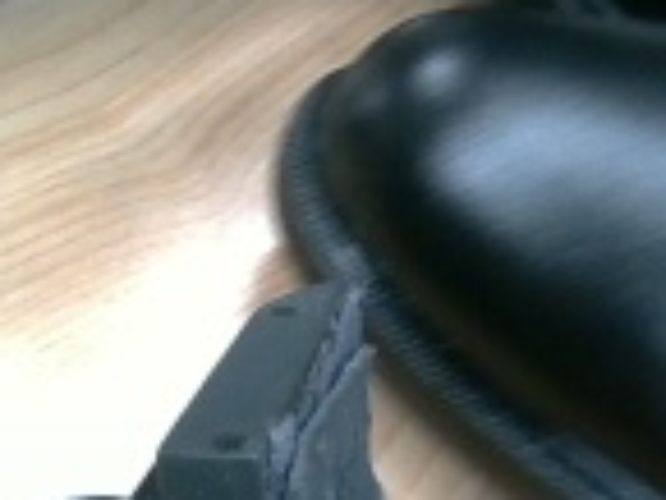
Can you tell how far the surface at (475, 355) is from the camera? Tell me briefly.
16.5 centimeters or so.
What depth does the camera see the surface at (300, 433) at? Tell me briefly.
Estimated at 8.2 centimeters.
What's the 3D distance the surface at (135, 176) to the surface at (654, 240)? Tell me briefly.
They're about 9.9 centimeters apart.
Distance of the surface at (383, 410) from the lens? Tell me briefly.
Estimated at 18.4 centimeters.
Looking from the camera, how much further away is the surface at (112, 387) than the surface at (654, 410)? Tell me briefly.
Depth difference is 2.9 centimeters.
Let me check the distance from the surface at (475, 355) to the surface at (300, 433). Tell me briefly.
I get 8.7 centimeters.
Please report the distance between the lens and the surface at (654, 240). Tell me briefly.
Approximately 15.3 centimeters.
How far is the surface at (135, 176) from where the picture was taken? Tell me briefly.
The surface at (135, 176) sits about 19.9 centimeters away.
